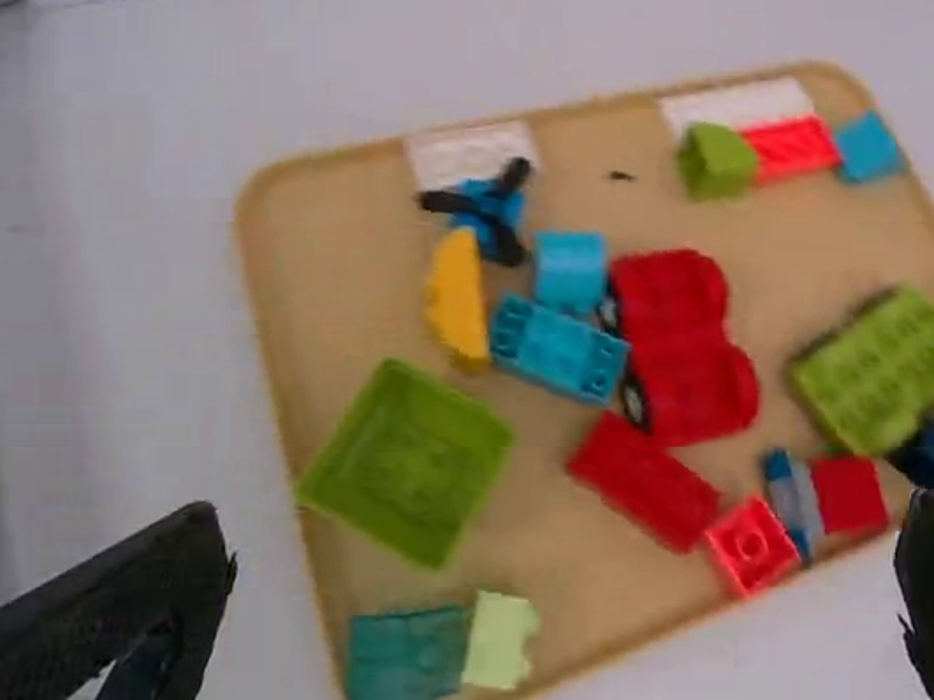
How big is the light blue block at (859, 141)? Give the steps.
Real size ≈ 3.6 cm
Endpoints: (849, 121), (877, 176)
Size in pixels = √((877 - 849)² + (176 - 121)²) = 62 px
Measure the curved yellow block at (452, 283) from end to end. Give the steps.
Real size ≈ 6.0 cm
Endpoints: (448, 234), (460, 363)
Size in pixels = √((460 - 448)² + (363 - 234)²) = 130 px
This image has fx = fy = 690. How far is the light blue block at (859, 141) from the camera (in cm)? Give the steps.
Depth = focal length × real size / size in pixels = 690 × 3.6 / 62 = 40.1 cm
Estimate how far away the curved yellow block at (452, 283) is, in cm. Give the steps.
Depth = focal length × real size / size in pixels = 690 × 6.0 / 130 = 31.8 cm
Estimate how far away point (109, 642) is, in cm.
7.1
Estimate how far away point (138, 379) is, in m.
0.300
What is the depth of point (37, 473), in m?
0.280
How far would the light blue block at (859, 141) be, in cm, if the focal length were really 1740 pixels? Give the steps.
Depth = focal length × real size / size in pixels = 1740 × 3.6 / 62 = 101.0 cm
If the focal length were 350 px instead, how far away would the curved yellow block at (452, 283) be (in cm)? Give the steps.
Depth = focal length × real size / size in pixels = 350 × 6.0 / 130 = 16.2 cm
